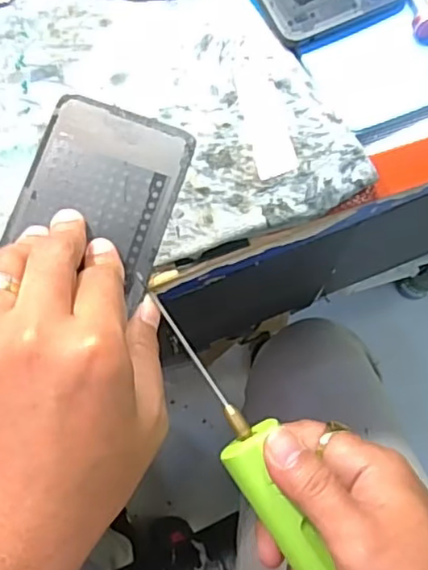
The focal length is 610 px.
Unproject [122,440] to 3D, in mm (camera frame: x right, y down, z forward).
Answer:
(-36, 62, 247)

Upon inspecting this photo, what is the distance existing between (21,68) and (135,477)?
226 millimetres

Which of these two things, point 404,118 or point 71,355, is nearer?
point 71,355

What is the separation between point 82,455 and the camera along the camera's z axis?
0.24 metres

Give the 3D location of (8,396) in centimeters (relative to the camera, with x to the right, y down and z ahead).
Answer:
(-7.6, 4.2, 23.3)

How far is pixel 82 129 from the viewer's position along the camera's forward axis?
323 millimetres

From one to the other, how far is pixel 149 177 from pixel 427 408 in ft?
3.08

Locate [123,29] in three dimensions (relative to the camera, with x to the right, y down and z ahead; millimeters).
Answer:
(-50, -142, 345)

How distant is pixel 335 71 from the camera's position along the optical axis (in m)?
0.33

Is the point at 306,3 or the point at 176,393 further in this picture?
the point at 176,393

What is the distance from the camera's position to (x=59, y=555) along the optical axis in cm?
23.7

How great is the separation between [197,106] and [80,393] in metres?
0.17

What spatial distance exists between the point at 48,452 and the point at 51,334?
0.04 metres

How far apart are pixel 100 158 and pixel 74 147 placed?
0.048 feet

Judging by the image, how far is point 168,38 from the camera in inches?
13.49

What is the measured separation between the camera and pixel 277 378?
0.56m

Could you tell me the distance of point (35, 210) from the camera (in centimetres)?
31.6

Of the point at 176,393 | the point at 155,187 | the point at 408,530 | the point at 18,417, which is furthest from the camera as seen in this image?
the point at 176,393

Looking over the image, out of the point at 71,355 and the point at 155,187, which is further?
the point at 155,187

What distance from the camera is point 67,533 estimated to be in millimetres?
237

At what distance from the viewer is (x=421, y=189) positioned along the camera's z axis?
0.35 meters

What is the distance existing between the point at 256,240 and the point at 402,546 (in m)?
0.16

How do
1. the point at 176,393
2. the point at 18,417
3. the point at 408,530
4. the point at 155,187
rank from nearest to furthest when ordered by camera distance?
the point at 18,417, the point at 408,530, the point at 155,187, the point at 176,393
